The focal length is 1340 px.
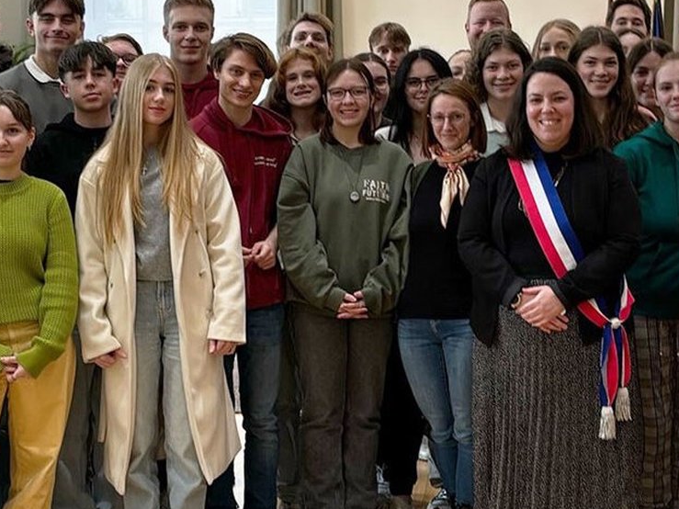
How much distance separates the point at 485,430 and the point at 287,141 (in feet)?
3.66

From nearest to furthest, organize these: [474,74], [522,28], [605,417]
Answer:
1. [605,417]
2. [474,74]
3. [522,28]

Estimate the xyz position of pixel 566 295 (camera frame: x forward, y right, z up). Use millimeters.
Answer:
(3383, 574, -103)

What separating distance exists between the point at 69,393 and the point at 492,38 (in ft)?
5.42

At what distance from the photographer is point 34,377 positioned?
3535 mm

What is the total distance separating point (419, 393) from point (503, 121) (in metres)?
0.87

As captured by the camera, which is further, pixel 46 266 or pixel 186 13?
pixel 186 13

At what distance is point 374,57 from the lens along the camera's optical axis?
4.72 metres

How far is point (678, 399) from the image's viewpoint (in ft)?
12.9

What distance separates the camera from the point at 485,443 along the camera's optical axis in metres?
3.56

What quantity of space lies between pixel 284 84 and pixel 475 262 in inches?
40.0

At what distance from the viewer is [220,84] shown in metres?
4.00

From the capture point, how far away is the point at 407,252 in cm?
393

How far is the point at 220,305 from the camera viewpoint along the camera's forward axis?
369 centimetres

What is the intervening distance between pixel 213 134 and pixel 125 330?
69cm

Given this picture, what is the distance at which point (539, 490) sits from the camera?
3.47m

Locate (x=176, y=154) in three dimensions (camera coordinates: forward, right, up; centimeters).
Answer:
(370, -45, 28)

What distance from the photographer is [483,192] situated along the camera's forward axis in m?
3.57

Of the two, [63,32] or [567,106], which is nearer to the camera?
[567,106]

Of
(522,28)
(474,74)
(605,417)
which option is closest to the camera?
(605,417)

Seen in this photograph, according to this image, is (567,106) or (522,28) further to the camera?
(522,28)

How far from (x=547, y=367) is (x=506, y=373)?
0.37 ft

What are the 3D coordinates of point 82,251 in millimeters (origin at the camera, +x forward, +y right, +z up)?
(3660, -705, 9)
